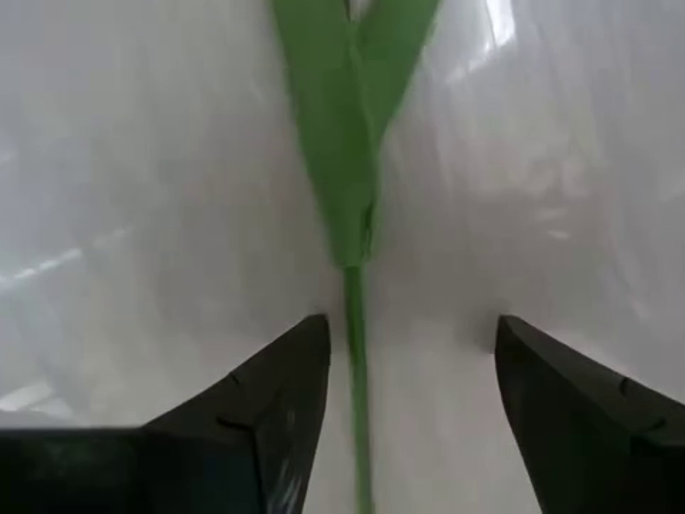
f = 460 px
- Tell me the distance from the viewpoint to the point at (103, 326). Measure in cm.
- 10.6 cm
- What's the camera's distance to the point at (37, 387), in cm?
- 11.2 cm
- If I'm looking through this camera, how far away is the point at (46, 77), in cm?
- 9.2 cm
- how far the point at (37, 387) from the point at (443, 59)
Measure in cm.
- 11.6 cm
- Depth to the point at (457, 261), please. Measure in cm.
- 9.8 cm
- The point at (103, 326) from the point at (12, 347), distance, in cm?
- 2.3 cm
